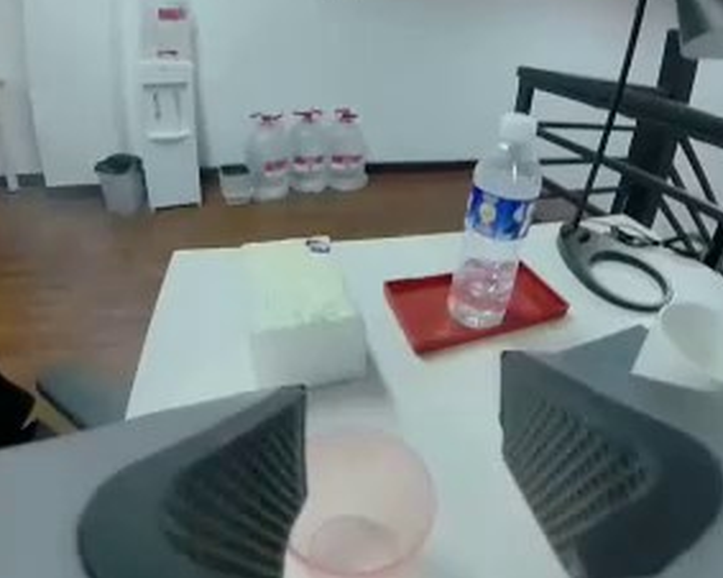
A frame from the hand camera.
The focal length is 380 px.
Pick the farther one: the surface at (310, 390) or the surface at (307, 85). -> The surface at (307, 85)
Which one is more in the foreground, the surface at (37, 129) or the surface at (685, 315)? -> The surface at (685, 315)
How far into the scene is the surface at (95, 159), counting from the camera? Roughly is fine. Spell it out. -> Two hundred nine centimetres
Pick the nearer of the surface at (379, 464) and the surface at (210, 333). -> The surface at (379, 464)
